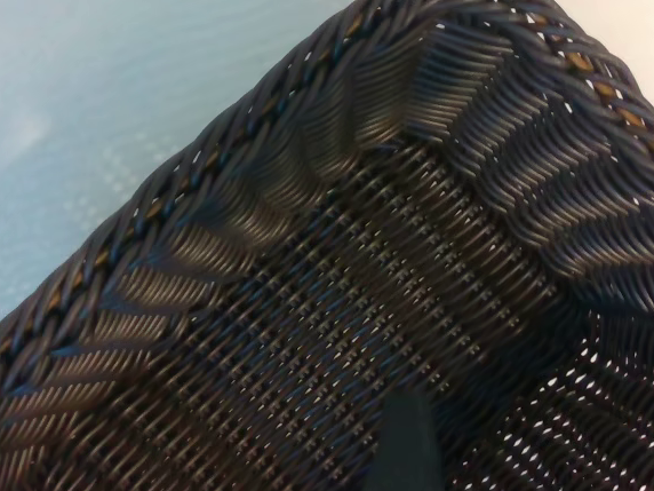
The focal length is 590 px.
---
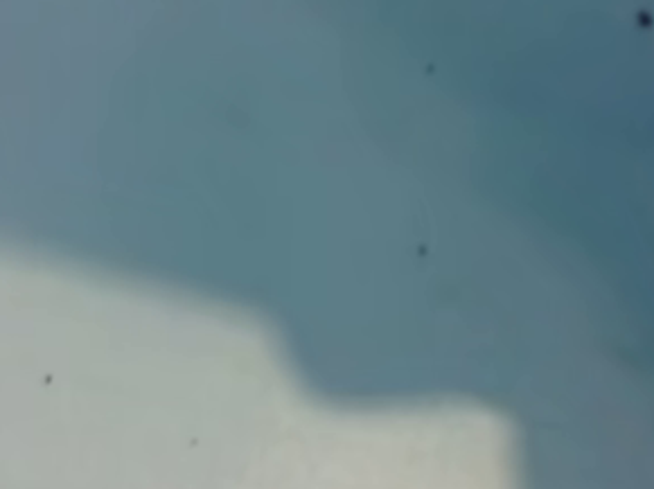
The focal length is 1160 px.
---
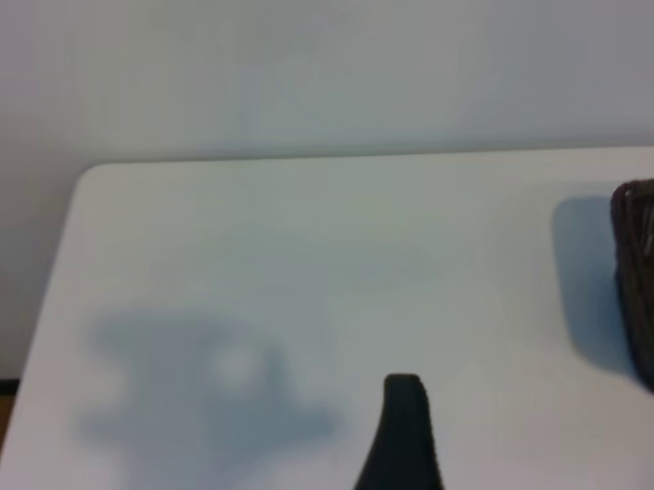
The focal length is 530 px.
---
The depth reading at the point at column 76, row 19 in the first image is 279 mm.
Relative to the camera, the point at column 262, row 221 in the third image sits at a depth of 601 mm.
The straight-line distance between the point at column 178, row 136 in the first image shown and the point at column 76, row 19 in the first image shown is 72 mm.
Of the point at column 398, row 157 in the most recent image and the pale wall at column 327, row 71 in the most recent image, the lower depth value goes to the pale wall at column 327, row 71 in the most recent image.
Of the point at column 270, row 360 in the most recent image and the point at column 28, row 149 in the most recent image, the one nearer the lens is the point at column 270, row 360 in the most recent image.
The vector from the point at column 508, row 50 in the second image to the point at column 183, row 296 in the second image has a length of 53 mm.
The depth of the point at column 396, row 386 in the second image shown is 157 mm.
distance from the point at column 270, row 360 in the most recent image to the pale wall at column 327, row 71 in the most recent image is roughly 299 mm
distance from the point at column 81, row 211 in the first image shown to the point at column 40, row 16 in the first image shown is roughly 93 mm
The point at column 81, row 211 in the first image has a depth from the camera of 292 mm.
